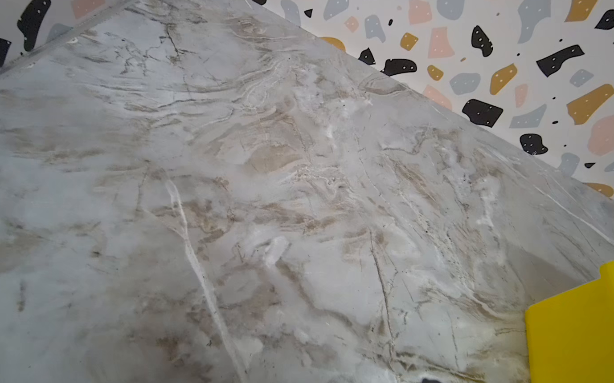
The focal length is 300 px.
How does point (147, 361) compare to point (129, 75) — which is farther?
point (129, 75)

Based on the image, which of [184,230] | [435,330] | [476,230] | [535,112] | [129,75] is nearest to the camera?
[184,230]

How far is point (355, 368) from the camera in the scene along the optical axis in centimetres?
19.8

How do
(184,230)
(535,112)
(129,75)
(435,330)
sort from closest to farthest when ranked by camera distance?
(184,230)
(435,330)
(129,75)
(535,112)

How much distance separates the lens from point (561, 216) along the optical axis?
426 mm

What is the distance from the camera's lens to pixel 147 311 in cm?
16.5

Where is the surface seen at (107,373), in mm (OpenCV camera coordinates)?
(-107, 91, 140)

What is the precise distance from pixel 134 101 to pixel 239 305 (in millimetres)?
191

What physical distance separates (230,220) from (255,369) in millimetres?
101

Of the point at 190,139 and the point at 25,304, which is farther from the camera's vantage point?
the point at 190,139

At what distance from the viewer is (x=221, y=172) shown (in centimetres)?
24.8

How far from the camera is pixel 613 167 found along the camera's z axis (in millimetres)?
539

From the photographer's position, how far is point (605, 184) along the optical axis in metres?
0.557

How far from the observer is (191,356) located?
6.35 inches

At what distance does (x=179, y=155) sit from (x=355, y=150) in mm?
183

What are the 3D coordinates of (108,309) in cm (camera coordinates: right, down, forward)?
(-11.7, 6.5, 15.7)

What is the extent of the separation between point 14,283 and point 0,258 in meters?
0.017

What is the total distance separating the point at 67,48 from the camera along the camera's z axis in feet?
0.855

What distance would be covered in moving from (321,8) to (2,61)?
15.34 inches

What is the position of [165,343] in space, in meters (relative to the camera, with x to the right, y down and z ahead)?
(-0.083, 0.084, 0.159)

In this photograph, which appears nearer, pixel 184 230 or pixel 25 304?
pixel 25 304

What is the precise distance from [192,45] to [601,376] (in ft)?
1.405

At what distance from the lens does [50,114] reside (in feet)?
0.709
